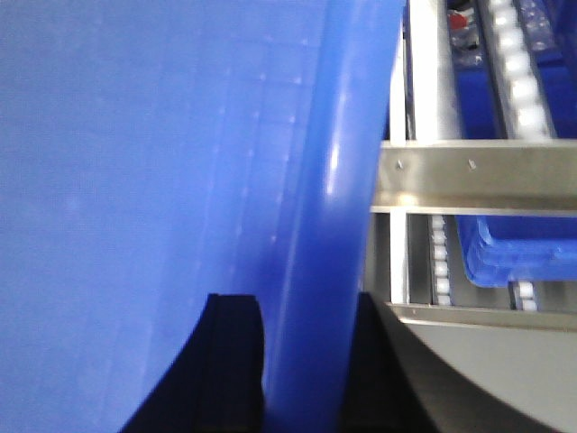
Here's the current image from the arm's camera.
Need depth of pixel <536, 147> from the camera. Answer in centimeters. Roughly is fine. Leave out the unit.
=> 33
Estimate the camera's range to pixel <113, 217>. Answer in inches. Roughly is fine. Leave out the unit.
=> 10
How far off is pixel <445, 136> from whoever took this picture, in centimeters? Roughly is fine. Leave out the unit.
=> 37
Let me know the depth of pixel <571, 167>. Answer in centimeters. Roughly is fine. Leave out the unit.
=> 33
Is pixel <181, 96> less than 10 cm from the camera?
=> No.
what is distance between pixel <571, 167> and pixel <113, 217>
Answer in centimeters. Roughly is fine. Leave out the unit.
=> 32
